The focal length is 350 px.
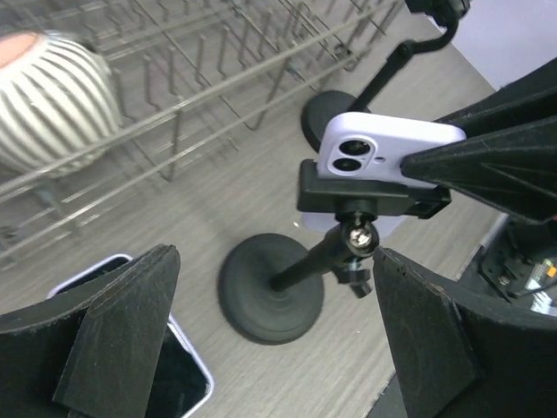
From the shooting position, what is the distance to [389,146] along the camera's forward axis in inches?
6.98

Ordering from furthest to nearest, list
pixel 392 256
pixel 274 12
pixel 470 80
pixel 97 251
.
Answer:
pixel 470 80 → pixel 274 12 → pixel 97 251 → pixel 392 256

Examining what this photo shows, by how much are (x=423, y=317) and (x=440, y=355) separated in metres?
0.012

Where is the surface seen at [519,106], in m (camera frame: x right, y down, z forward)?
(0.112, -0.048, 0.160)

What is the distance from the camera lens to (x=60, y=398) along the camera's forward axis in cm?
6.9

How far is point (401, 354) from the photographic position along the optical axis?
113 mm

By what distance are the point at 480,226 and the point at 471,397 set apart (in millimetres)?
490

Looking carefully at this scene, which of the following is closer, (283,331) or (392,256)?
(392,256)

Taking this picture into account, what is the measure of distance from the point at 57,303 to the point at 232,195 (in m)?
0.306

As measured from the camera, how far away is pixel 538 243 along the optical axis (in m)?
0.457

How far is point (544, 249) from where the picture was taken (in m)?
0.454

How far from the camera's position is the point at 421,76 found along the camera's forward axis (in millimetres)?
582

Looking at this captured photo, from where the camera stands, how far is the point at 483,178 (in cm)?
17.6

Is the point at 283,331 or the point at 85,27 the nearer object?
the point at 283,331

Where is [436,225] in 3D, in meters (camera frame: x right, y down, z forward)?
(0.214, 0.022, 0.470)

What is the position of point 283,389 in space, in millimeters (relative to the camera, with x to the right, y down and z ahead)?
(5, 170, 329)

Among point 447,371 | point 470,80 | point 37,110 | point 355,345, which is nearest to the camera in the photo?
point 447,371

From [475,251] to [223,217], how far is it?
34.8 centimetres

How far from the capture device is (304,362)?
13.56 inches

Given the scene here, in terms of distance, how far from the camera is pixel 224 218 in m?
0.373

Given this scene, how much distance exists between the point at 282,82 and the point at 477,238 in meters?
0.347

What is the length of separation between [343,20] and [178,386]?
0.565 m

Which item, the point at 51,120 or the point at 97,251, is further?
the point at 97,251
